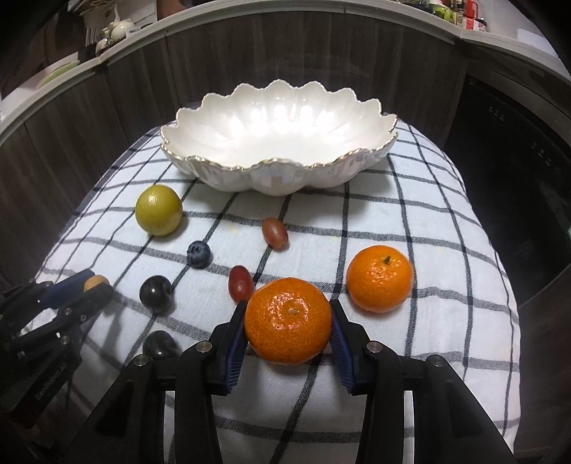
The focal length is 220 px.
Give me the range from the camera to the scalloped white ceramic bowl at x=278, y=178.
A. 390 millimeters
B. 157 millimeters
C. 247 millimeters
B
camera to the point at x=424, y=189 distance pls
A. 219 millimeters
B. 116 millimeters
A
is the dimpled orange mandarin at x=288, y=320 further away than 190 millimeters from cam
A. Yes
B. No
B
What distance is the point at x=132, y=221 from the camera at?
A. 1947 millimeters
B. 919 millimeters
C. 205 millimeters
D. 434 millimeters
C
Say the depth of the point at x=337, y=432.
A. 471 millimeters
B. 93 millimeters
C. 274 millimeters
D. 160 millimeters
B
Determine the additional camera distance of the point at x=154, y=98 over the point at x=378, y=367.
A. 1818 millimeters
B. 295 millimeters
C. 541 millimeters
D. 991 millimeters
C
